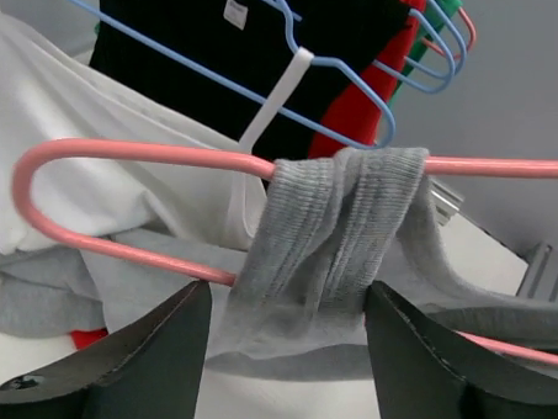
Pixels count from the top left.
- Looking at this photo, what's the depth of point (274, 254) (millimeters)? No need to be exact.
- 135 mm
- Distance, point (207, 147) to point (184, 84) (millimeters)? No need to be exact.
- 161 mm
- Estimate depth: point (511, 286). Give it in millimeters. No need to be exact.
- 671 mm
- Is point (207, 147) less than 200 mm out from the lens?
- no
- Say whether point (430, 263) is located less than 130 mm from the camera that shot this.
- no
